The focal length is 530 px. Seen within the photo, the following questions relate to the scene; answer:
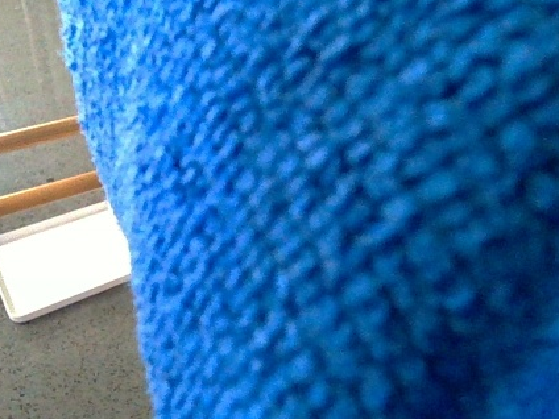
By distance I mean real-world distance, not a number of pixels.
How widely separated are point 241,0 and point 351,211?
0.031 m

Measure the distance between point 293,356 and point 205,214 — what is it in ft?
0.069

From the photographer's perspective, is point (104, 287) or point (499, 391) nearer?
point (499, 391)

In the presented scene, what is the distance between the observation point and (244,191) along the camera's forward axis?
0.206 feet

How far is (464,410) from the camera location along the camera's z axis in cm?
5.5

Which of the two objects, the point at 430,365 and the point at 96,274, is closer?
the point at 430,365

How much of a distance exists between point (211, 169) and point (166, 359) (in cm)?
2.5

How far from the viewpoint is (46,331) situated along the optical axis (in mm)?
428

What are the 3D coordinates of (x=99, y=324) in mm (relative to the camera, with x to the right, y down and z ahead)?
(-154, 99, 439)

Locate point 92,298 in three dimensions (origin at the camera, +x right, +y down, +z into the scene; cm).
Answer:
(-16.7, 8.0, 46.0)

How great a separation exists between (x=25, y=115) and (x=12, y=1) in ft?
1.490

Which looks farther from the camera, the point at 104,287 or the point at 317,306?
the point at 104,287

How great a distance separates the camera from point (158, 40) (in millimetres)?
73

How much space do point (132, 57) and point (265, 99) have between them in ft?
0.084

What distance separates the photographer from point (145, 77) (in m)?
0.074

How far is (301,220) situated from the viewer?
0.193 feet

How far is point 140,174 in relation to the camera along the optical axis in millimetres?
73

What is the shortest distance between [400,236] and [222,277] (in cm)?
2.2

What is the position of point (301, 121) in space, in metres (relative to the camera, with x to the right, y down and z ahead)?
(0.002, -0.010, 0.061)

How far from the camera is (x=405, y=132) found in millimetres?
56

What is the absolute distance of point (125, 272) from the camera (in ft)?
1.596
